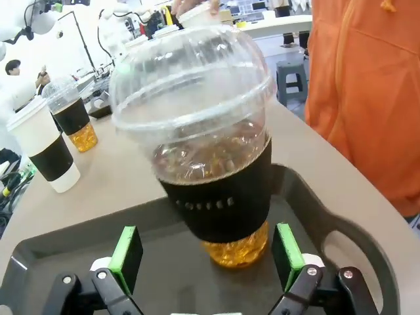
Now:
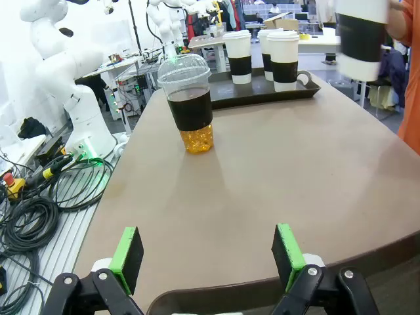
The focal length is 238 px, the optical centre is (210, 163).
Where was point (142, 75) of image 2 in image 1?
[98, 90]
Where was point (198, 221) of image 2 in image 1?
[63, 200]
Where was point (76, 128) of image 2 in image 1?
[24, 151]
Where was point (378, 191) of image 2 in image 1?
hidden
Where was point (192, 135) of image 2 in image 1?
[74, 138]
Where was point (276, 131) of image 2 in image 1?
hidden
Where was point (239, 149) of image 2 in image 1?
[112, 142]
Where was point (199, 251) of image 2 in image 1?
[55, 220]
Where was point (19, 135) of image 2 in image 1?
out of view
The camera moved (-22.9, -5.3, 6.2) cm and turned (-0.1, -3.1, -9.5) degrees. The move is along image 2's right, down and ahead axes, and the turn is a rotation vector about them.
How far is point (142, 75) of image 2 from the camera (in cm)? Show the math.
In image 1: (98, 90)
Lens distortion: too large to triangulate
Depth: about 216.7 cm
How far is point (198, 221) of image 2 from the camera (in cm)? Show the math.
In image 1: (63, 200)
Lens distortion: too large to triangulate
Depth: about 30.7 cm
